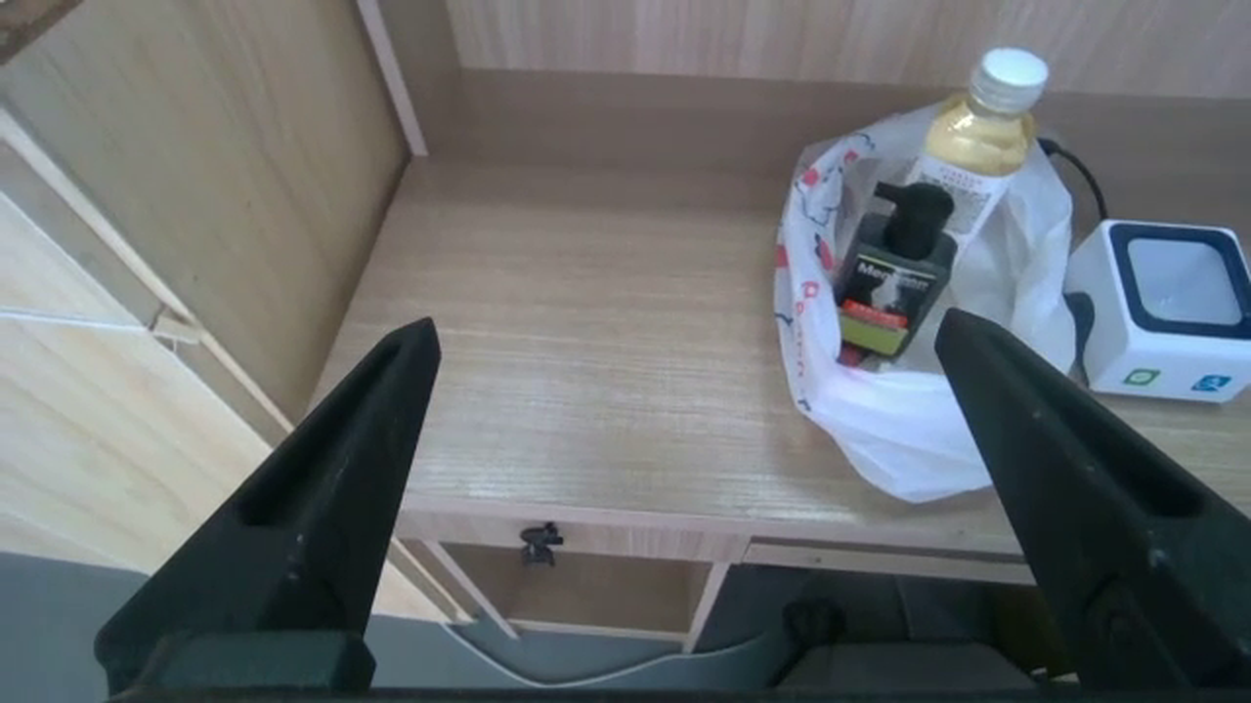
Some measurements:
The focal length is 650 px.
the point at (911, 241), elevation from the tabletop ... 11.0 cm
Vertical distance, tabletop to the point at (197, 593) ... 32.3 cm
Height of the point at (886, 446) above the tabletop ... 4.9 cm
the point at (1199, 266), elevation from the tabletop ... 6.4 cm
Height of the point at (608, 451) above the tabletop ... 0.0 cm
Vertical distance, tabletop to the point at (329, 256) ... 2.0 cm
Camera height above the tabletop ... 39.9 cm
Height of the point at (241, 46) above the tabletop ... 17.9 cm
